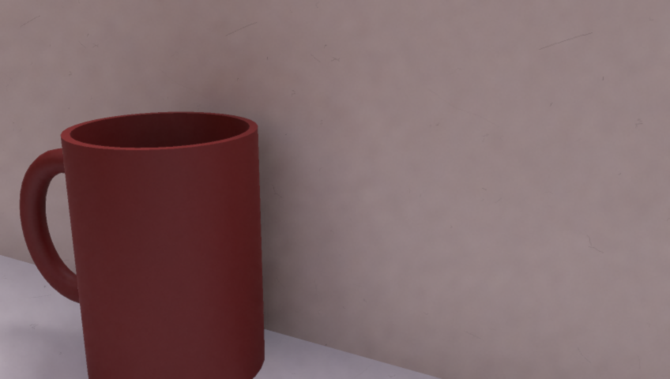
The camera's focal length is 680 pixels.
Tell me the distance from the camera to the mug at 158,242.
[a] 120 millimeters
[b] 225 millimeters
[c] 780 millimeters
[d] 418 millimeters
b

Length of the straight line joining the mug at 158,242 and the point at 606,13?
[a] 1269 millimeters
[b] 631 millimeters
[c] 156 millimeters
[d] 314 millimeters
c

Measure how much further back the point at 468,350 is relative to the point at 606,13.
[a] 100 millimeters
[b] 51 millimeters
b

